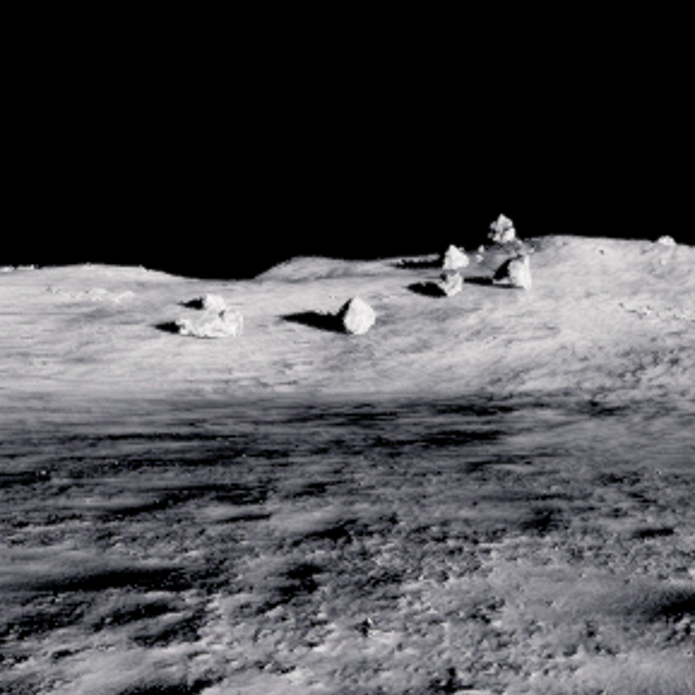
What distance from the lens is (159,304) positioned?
53.5 metres

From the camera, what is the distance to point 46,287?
55874mm

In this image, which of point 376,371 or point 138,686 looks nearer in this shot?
point 138,686

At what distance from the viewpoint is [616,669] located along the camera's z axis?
403cm

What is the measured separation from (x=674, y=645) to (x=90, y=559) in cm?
420

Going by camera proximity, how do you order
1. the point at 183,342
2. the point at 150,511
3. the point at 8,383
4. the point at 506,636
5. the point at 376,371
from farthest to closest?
the point at 183,342
the point at 376,371
the point at 8,383
the point at 150,511
the point at 506,636

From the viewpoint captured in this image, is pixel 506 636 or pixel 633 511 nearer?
pixel 506 636

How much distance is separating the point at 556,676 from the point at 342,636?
1.24 metres

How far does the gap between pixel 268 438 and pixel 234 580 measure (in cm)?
1024

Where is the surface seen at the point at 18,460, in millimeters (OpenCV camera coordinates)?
(-4858, 1710, 11204)

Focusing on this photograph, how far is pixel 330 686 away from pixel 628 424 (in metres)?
19.5

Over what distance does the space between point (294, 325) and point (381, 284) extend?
13925mm

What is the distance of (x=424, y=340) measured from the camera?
46402 millimetres

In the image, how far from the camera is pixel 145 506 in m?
7.96

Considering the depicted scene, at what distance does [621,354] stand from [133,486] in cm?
3805

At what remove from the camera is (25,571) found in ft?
17.5

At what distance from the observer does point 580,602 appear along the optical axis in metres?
5.17

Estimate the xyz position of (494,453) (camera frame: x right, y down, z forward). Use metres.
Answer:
(2.70, 2.01, 14.04)

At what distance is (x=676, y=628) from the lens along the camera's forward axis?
4724 millimetres

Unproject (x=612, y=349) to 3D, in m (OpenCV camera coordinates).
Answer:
(14.94, 0.41, 44.13)

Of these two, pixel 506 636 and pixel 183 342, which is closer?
pixel 506 636

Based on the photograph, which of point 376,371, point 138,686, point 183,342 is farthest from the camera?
point 183,342

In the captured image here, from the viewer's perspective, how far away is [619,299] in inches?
2360
